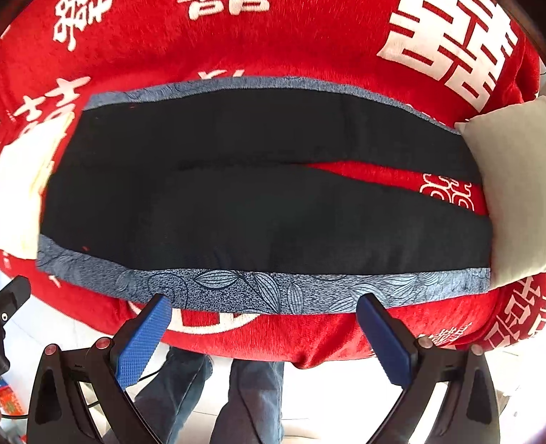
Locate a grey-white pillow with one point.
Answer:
(518, 189)

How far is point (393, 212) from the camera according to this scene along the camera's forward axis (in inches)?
9.97

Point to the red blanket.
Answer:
[232, 42]

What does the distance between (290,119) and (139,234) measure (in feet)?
0.817

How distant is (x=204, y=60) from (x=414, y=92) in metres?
0.432

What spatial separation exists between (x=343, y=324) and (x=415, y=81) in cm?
47.4

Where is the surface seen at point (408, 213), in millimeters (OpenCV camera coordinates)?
(184, -13, 257)

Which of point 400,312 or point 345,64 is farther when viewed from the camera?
point 345,64

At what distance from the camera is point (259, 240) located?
22.9 cm

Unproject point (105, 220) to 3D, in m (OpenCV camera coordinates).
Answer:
(-0.220, -0.005, 0.228)

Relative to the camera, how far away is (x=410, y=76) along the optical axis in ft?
1.000

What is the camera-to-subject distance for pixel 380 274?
0.234 meters

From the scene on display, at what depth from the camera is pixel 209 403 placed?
0.639 meters

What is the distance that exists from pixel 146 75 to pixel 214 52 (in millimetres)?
154

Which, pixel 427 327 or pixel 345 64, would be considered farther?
pixel 345 64

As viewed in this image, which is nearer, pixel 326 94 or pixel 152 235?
pixel 152 235

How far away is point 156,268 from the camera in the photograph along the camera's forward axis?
0.214 metres

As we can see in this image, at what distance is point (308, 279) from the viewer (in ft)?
0.743

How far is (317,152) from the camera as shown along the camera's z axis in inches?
10.81
